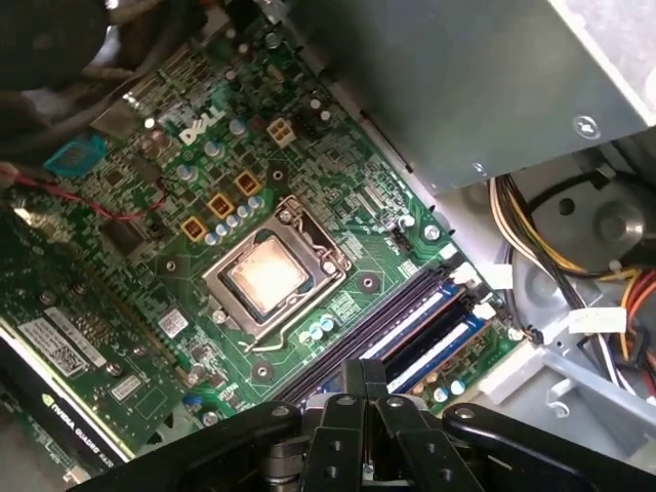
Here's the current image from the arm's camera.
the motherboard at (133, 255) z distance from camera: 0.21 meters
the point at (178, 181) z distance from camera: 0.21 meters
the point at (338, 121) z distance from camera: 0.21 meters
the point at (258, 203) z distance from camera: 0.21 meters
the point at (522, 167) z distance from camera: 0.12 meters
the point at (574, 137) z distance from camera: 0.10 meters
